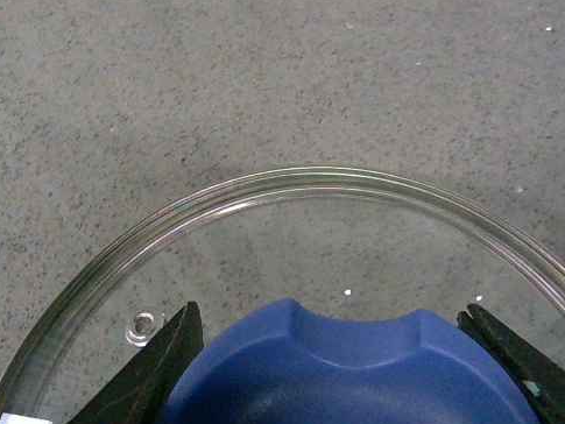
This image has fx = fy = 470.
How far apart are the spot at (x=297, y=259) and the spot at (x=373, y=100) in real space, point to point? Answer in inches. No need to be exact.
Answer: Somewhere around 4 inches.
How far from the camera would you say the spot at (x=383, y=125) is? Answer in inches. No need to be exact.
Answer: 10 inches or so.
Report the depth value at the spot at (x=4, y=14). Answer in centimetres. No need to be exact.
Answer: The depth is 34 centimetres.
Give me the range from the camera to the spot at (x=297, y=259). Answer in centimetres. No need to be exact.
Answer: It's roughly 22 centimetres from the lens.
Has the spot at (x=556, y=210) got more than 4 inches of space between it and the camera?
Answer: yes
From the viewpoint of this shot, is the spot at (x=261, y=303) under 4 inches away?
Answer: no
